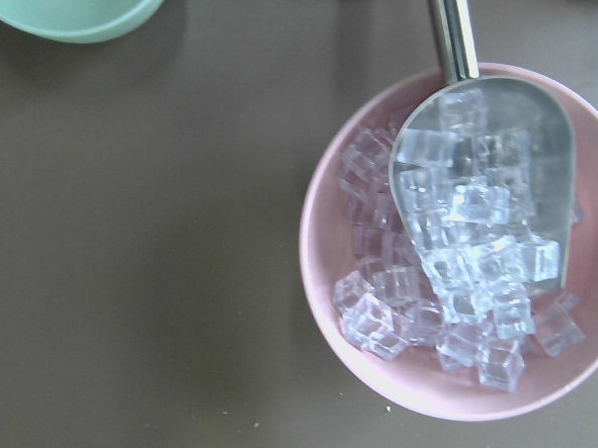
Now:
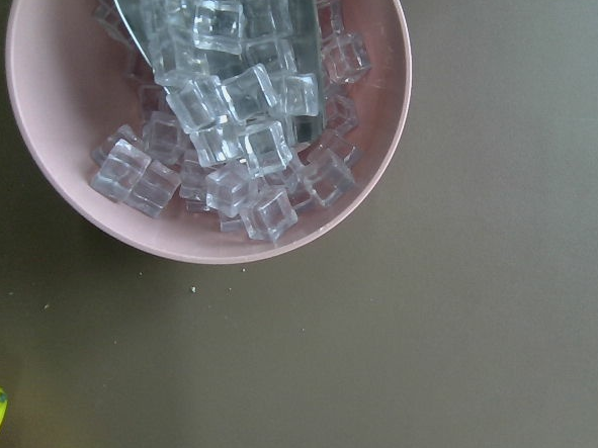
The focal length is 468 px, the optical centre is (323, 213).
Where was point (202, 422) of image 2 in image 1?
out of view
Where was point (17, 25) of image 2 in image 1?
[307, 209]
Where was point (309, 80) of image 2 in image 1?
[551, 248]
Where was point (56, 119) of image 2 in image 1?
[317, 280]
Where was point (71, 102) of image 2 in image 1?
[319, 257]
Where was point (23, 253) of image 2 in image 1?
[238, 374]
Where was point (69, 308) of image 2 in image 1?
[276, 426]
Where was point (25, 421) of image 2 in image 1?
out of view
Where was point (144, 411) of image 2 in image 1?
out of view
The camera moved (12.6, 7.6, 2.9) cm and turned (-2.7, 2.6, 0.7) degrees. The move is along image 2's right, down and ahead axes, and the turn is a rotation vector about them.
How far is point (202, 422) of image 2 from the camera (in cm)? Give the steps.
In image 1: out of view, so can't triangulate
Estimated depth ≈ 33.6 cm
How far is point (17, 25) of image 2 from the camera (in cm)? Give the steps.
In image 1: (307, 209)
Lens distortion: small
Without the rotation = (307, 209) rotated by (2.7, -2.6, -0.7) degrees = (285, 187)
Shift in x = 285 − 17 = 268 px
Pixels from centre = 285 − 323 = -38 px
Depth = (focal length × move right − pixels from centre × move ahead) / shift = (468 × 12.6 − (-38) × 2.9) / 268 = (5896.8 − (-110.2)) / 268 = 6007 / 268 = 22.4 cm
